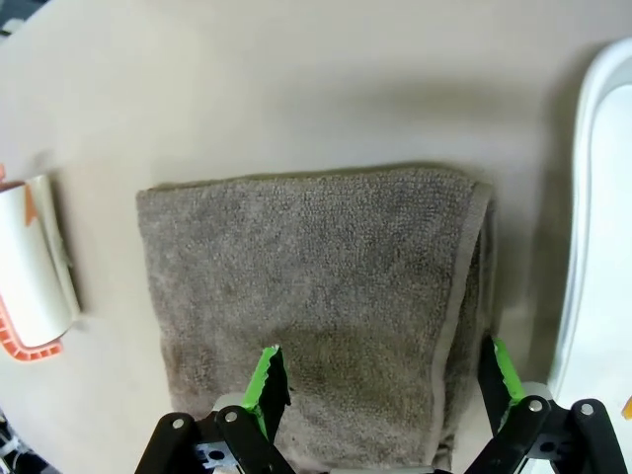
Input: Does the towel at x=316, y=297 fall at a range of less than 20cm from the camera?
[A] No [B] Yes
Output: [B]
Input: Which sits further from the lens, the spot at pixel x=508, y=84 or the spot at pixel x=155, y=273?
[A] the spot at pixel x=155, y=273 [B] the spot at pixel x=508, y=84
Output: [A]
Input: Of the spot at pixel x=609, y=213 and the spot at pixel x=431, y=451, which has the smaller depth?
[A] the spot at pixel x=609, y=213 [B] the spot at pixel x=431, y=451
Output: [A]
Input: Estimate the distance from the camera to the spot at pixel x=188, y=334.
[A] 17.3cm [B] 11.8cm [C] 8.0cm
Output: [A]
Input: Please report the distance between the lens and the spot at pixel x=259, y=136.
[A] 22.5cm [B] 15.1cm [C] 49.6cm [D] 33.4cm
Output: [B]
